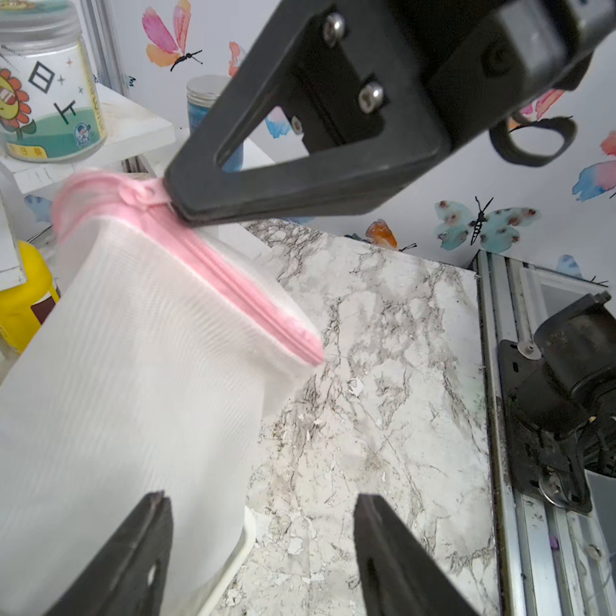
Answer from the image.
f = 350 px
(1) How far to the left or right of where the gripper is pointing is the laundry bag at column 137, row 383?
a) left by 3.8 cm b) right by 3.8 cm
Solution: a
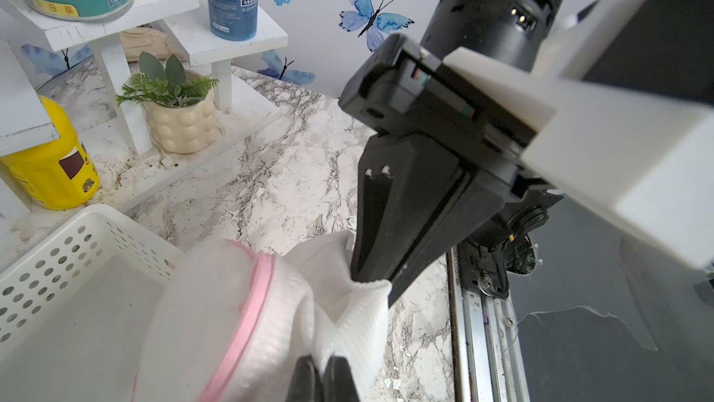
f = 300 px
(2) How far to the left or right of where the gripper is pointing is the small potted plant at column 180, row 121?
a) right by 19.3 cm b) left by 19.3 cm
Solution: b
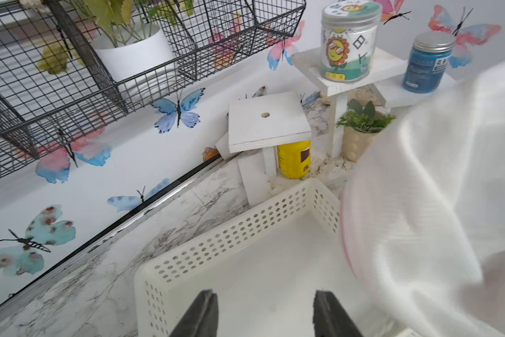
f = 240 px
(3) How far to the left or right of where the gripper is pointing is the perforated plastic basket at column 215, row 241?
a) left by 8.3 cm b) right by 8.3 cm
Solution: a
